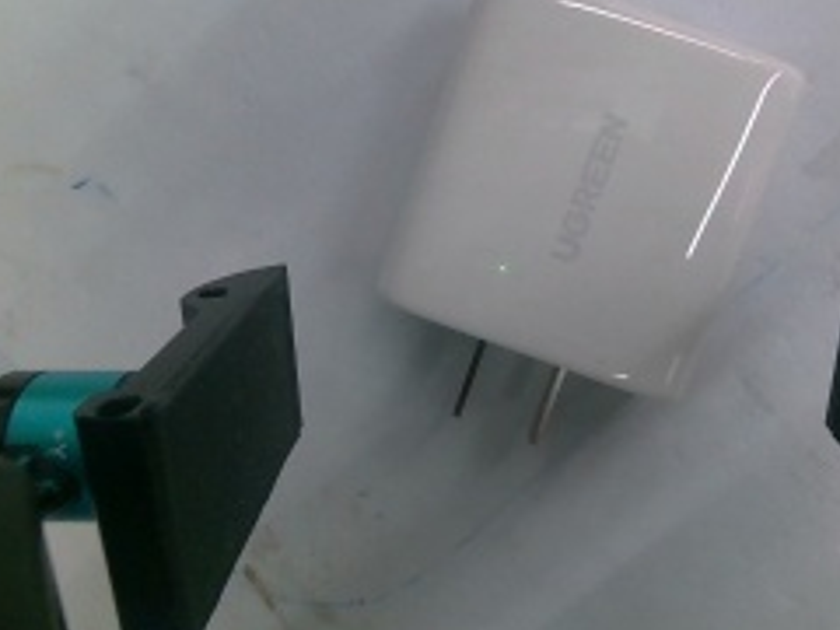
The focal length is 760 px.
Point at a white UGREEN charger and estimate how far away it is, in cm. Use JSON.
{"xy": [614, 120], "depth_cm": 10.0}
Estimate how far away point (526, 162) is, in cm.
10.1
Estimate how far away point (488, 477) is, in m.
0.134
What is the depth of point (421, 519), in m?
0.135
